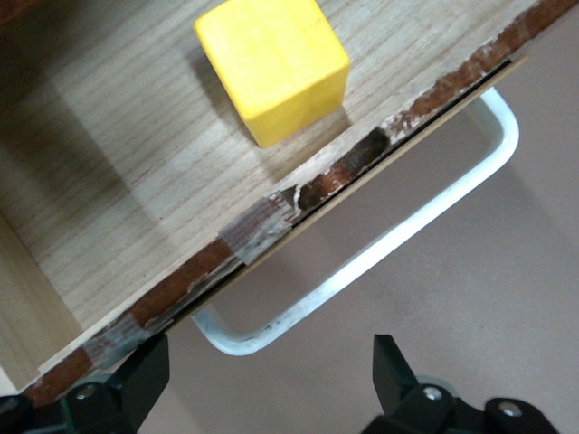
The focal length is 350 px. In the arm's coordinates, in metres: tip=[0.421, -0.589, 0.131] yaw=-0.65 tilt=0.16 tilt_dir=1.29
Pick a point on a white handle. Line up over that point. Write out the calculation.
White handle: pixel (240, 345)
Spot straight below the gripper: (278, 332)
Gap right in the picture ≈ -0.022 m
Gap up in the picture ≈ -0.008 m
Picture right, in the arm's axes = (cos(yaw), sin(yaw)) = (cos(-0.65), sin(-0.65)) = (0.796, -0.605)
Picture up, in the arm's axes = (-sin(yaw), cos(yaw)) = (0.605, 0.796)
Move = gap right × picture right + gap up × picture up = -0.022 × (0.796, -0.605) + (-0.008) × (0.605, 0.796) = (-0.022, 0.007) m
Target = tip + move = (0.421, -0.589) + (-0.022, 0.007) = (0.399, -0.582) m
Distance to move = √((-0.022)² + 0.007²) = 0.023 m
Lined up already (within 0.02 m)? 0.023 ≥ 0.02, so no
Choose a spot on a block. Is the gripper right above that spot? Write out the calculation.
Block: pixel (278, 58)
Spot straight below the gripper: (278, 332)
Gap right in the picture ≈ 0.009 m
Gap up in the picture ≈ 0.129 m
Picture right, in the arm's axes = (cos(yaw), sin(yaw)) = (cos(-0.65), sin(-0.65)) = (0.796, -0.605)
Picture up, in the arm's axes = (-sin(yaw), cos(yaw)) = (0.605, 0.796)
Move = gap right × picture right + gap up × picture up = 0.009 × (0.796, -0.605) + 0.129 × (0.605, 0.796) = (0.085, 0.097) m
Target = tip + move = (0.421, -0.589) + (0.085, 0.097) = (0.506, -0.492) m
Distance to move = √(0.085² + 0.097²) = 0.129 m
Lined up (within 0.02 m)? 0.129 ≥ 0.02, so no
